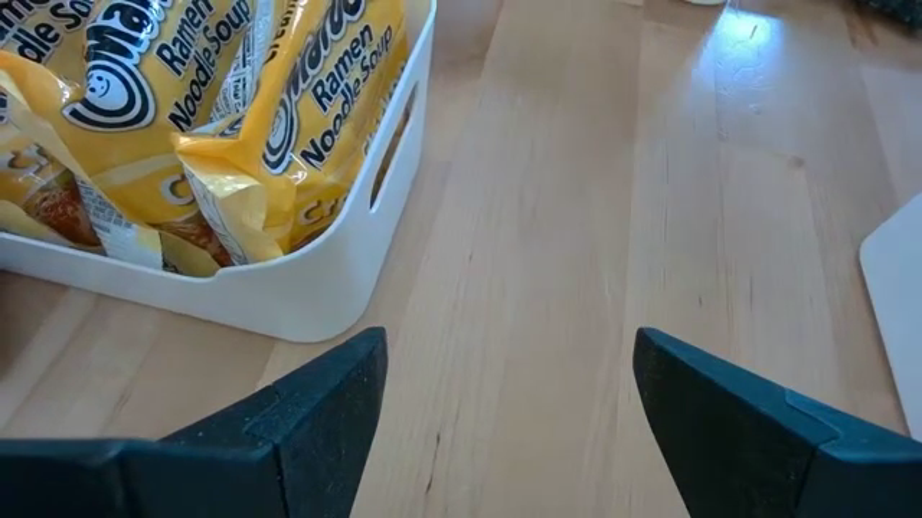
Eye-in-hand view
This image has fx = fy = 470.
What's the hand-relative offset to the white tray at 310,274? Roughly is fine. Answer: 6 centimetres left, then 0 centimetres up, then 3 centimetres forward
